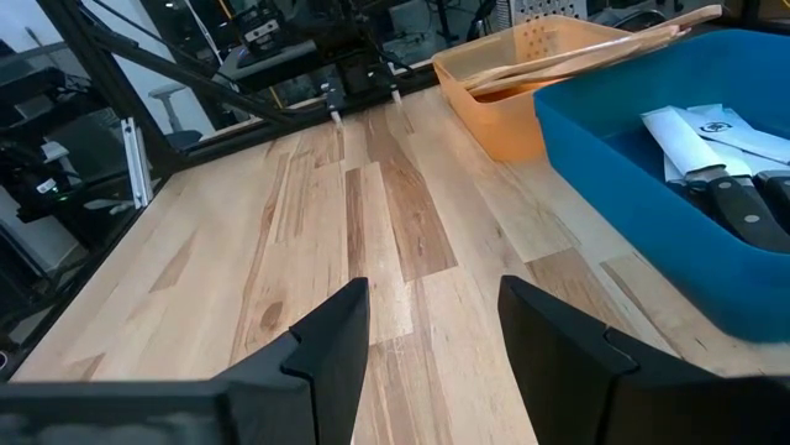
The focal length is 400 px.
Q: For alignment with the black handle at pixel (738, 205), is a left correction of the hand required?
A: No.
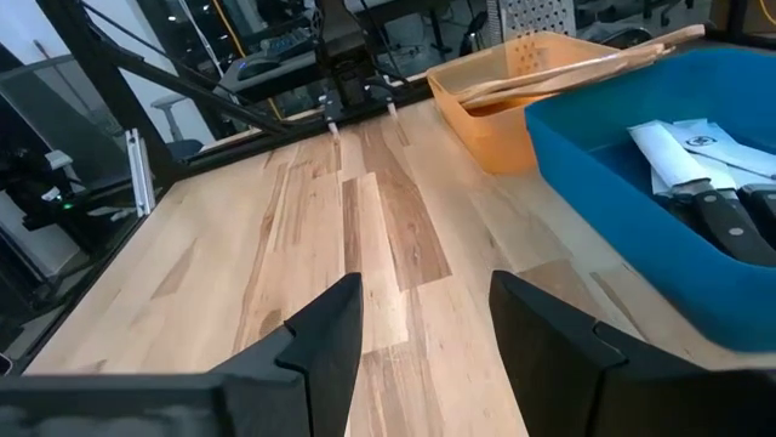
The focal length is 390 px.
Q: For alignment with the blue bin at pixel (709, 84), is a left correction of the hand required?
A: No.
